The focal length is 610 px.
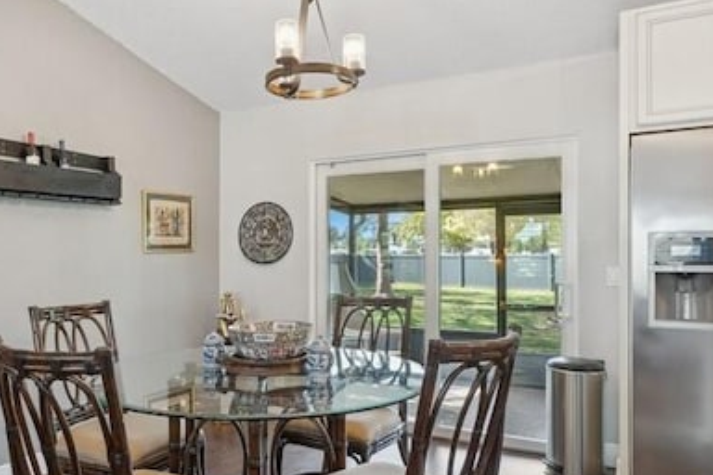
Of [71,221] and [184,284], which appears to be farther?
[184,284]

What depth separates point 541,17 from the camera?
357 centimetres

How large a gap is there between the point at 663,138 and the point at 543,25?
3.29 feet

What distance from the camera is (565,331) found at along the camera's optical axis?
3.97m

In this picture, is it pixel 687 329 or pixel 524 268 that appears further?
pixel 524 268

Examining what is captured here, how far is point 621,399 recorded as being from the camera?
10.8ft

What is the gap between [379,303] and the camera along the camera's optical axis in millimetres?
3374

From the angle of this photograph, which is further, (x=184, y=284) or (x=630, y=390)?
(x=184, y=284)

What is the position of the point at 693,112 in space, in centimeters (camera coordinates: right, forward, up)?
(152, 304, 56)

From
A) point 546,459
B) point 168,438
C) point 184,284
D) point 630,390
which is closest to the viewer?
point 168,438

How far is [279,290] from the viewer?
4.82 m

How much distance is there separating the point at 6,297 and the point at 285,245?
7.04ft

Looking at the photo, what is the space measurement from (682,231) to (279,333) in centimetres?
190

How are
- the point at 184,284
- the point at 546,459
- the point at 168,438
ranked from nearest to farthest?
the point at 168,438 < the point at 546,459 < the point at 184,284

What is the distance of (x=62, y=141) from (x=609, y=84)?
3.25m

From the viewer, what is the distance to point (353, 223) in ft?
15.5

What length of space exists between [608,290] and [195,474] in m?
2.59

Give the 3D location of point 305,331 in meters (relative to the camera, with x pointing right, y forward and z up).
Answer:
(-0.23, 2.70, -0.42)

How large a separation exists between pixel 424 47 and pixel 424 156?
800mm

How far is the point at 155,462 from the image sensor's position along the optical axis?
249 centimetres

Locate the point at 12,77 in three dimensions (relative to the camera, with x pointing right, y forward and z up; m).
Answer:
(-1.91, 3.25, 0.89)

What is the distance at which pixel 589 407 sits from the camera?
3574mm

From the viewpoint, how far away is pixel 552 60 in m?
4.00
